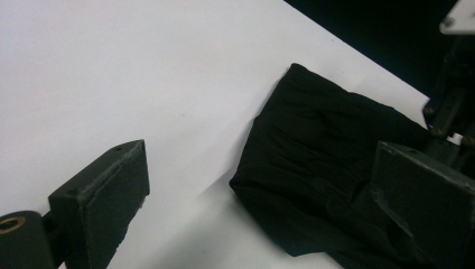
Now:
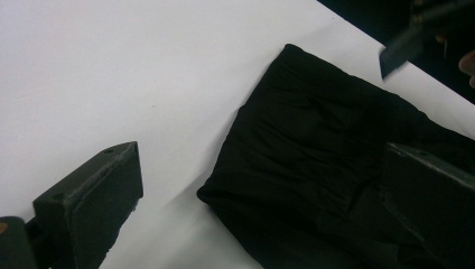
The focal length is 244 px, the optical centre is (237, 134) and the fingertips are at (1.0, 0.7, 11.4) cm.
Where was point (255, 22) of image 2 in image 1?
[265, 44]
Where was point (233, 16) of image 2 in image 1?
[245, 38]
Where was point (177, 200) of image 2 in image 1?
[210, 189]
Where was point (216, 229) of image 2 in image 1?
[243, 213]
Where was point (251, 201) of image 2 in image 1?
[271, 191]
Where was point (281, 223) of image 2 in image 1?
[296, 210]
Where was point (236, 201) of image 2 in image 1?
[260, 191]
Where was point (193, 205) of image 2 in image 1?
[225, 193]
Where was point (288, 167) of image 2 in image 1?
[299, 165]
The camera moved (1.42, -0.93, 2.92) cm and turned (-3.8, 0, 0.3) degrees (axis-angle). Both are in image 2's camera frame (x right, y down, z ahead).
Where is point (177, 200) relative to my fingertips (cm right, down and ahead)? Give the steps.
In image 1: (210, 189)
Lens distortion: small
Without the rotation = (210, 189) rotated by (3.8, 0, -0.3) degrees = (211, 172)
Disparity in x = 211 - 177 = 34 px
Pixels from centre = 211 - 237 = -26 px
Depth = (focal length × move right - pixels from centre × move ahead) / disparity = (244 × 1.42 - (-26) × 2.92) / 34 = (346.48 - (-75.92)) / 34 = 422.4 / 34 = 12.4 cm
Right of the camera = (x - centre x) × depth / focal length = (177 - 237) × 12.4 / 244 = -3.0 cm
Down from the camera = (y - centre y) × depth / focal length = (200 - 134) × 12.4 / 244 = 3.4 cm
From the fingertips = (right, down, depth) - fingertips = (-3.0, 3.4, 12.4) - (1.0, 0.7, 11.4) = (-4.0, 2.7, 1.0) cm
If I closed now, would that point be between the fingertips? no
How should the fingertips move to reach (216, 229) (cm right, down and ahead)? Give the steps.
In image 1: (243, 213)
Lens distortion: small
Without the rotation = (243, 213) rotated by (3.8, 0, -0.3) degrees = (243, 195)
Disparity in y = 195 - 229 = -34 px
Pixels from centre = 195 - 134 = 61 px
Depth = (focal length × move down - pixels from centre × move ahead) / disparity = (244 × (-0.93) - 61 × 2.92) / (-34) = (-226.92 - 178.12) / (-34) = -405.04 / (-34) = 11.9 cm
Right of the camera = (x - centre x) × depth / focal length = (216 - 237) × 11.9 / 244 = -1.0 cm
Down from the camera = (y - centre y) × depth / focal length = (229 - 134) × 11.9 / 244 = 4.6 cm
From the fingertips = (right, down, depth) - fingertips = (-1.0, 4.6, 11.9) - (1.0, 0.7, 11.4) = (-2.0, 3.9, 0.5) cm
If I closed now, would that point be between the fingertips? no
